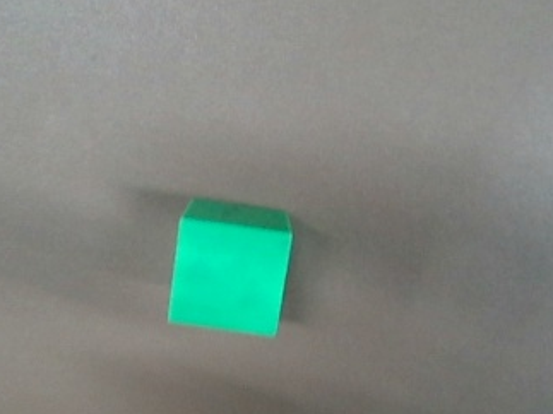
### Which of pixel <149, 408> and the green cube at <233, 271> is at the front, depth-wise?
The green cube at <233, 271> is nearer.

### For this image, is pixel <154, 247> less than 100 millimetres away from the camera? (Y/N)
N

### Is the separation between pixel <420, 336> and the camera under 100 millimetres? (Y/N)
N

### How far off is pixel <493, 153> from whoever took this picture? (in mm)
That's 219 millimetres.

